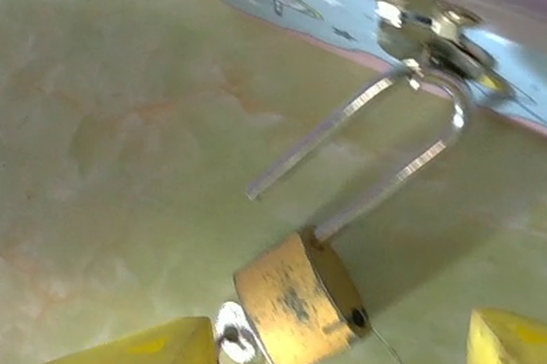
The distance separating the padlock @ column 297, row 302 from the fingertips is 38 mm.
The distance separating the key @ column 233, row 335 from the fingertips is 66 mm.
